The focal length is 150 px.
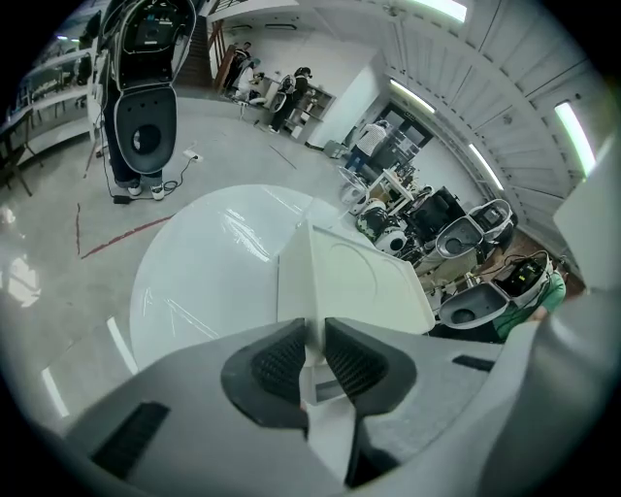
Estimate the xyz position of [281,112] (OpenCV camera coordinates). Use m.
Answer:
(-0.730, -3.206, 2.695)

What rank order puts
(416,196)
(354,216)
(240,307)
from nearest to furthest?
(240,307) < (354,216) < (416,196)

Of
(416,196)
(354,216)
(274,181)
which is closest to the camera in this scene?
(274,181)

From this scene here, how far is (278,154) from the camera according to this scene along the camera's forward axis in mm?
2161

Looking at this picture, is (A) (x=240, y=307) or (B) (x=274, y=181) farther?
(B) (x=274, y=181)

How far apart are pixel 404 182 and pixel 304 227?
95.57 inches

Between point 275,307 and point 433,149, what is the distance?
6.418 meters

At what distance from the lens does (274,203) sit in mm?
286

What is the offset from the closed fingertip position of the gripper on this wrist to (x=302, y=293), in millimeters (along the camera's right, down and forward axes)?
(-17, -13, 14)

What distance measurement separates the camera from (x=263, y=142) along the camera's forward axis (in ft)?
7.062

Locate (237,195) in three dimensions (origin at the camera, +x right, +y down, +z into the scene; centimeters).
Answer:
(-13.9, -9.6, 24.5)

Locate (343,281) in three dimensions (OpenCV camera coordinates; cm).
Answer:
(3.5, 4.0, 16.7)

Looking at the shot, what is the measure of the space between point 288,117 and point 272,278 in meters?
4.444

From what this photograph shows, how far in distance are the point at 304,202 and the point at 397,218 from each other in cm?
207.7

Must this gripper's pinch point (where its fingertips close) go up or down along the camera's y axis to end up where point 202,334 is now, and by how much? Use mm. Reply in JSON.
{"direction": "down", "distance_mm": 39}

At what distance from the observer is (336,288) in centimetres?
15.8

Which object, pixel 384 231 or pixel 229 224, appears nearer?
pixel 229 224

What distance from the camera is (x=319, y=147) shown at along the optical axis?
3.685 metres

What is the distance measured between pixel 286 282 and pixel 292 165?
2.456 m

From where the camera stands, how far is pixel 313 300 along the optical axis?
11.2cm

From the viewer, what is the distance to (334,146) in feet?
12.180

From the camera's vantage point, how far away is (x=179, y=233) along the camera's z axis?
159 mm

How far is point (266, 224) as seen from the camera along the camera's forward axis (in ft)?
0.817

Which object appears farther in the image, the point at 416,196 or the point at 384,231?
the point at 416,196

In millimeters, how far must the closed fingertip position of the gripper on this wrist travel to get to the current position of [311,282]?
27

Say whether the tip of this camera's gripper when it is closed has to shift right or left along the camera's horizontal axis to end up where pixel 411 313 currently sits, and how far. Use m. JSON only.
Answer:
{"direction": "right", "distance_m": 0.152}

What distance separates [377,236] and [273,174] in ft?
5.266
